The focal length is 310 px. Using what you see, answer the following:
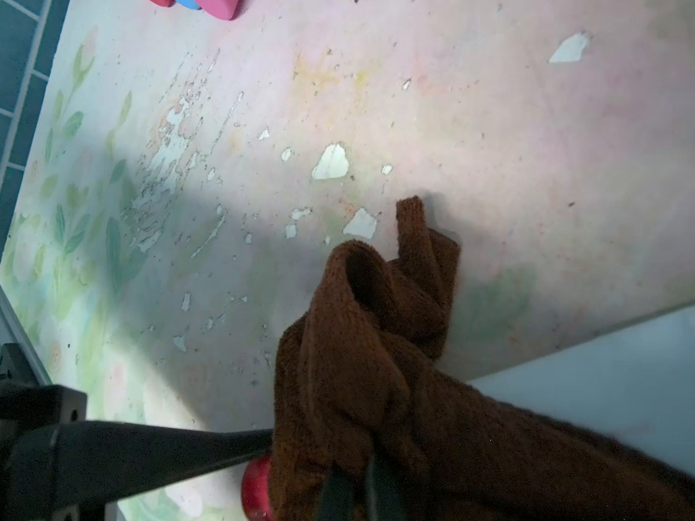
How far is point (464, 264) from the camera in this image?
11.6 cm

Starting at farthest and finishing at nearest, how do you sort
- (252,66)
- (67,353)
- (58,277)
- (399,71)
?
1. (58,277)
2. (67,353)
3. (252,66)
4. (399,71)

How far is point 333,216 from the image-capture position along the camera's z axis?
150 mm

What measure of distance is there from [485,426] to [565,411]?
0.092 ft

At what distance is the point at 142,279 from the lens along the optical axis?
0.231m

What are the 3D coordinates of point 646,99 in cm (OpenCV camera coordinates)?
(9.2, -4.6, 9.6)

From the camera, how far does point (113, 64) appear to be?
311 millimetres

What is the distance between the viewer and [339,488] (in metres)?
0.071

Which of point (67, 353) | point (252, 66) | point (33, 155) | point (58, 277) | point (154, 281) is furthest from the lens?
point (33, 155)

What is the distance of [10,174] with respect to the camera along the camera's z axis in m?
0.448

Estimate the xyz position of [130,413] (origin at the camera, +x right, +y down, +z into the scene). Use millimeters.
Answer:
(-154, 102, 218)

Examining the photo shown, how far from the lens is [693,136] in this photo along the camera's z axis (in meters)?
0.089

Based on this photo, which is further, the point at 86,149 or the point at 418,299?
the point at 86,149

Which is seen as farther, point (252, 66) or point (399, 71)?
point (252, 66)

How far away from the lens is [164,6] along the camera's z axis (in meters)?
0.267

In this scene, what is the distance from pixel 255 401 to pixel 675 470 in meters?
0.156

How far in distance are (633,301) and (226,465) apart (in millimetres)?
140

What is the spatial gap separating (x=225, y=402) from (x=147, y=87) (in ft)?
0.823

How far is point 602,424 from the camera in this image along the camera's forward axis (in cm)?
8.9

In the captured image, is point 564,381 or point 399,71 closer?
point 564,381

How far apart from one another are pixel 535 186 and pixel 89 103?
1.388 ft

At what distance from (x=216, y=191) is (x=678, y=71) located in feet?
0.692

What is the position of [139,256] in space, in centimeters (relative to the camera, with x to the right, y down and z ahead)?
(-15.9, -0.2, 23.8)
